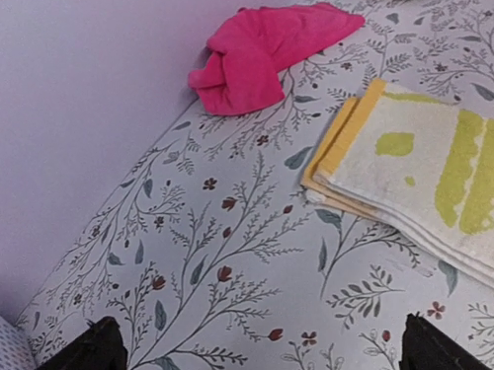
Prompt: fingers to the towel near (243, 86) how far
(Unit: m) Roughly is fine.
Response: 0.31

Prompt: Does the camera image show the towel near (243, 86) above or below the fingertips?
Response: above

